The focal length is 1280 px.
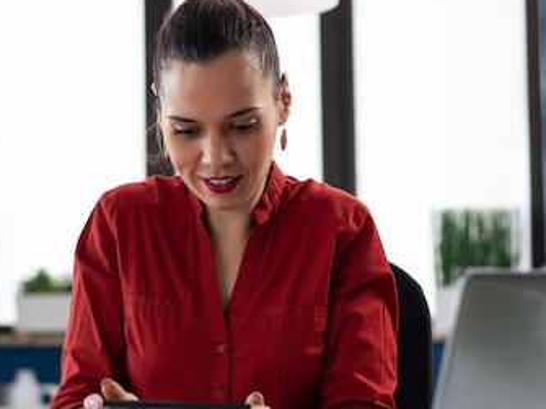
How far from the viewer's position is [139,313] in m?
1.65

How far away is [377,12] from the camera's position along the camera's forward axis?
4819 millimetres

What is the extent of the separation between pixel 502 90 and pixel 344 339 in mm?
3251

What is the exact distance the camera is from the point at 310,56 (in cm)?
483

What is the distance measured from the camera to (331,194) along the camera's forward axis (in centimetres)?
175

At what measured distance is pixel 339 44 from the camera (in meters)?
4.82

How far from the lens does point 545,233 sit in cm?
465

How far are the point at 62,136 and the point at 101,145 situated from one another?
162 millimetres

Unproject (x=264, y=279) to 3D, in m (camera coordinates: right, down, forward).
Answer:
(-0.01, 0.10, 1.66)

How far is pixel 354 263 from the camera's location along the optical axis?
1684mm

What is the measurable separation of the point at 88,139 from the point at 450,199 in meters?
1.39

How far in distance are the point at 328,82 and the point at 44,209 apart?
1.19m

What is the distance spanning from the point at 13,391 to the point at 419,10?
79.8 inches

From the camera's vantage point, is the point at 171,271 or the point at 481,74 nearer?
the point at 171,271

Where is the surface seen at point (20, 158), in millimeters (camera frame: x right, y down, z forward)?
(-979, -177, 4926)

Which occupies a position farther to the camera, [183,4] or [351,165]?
[351,165]

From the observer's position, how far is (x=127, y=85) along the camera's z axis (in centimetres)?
491

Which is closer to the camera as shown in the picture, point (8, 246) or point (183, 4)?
point (183, 4)

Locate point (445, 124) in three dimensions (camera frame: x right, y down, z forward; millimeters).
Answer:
(636, -294, 4749)

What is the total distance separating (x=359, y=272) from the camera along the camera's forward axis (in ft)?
5.48

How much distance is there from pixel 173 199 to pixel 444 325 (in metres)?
2.71
